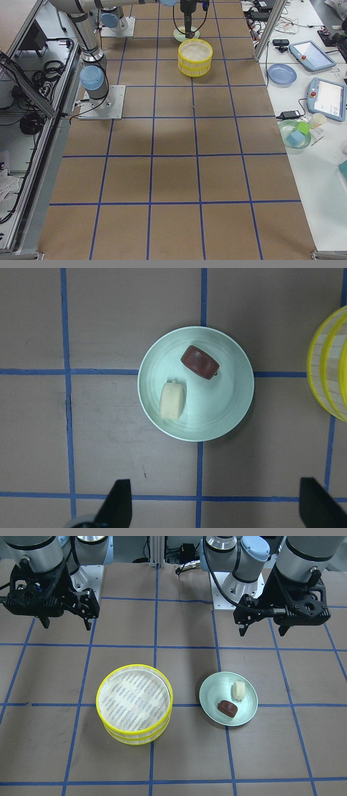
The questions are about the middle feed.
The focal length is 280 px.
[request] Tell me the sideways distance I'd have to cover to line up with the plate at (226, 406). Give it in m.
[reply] right by 0.049 m
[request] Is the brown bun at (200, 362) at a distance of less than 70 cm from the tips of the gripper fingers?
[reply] yes
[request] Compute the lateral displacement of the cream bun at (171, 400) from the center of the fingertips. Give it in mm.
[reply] left by 48 mm
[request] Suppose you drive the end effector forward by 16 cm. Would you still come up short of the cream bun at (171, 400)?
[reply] yes
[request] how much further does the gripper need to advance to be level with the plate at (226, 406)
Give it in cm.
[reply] 33.8 cm
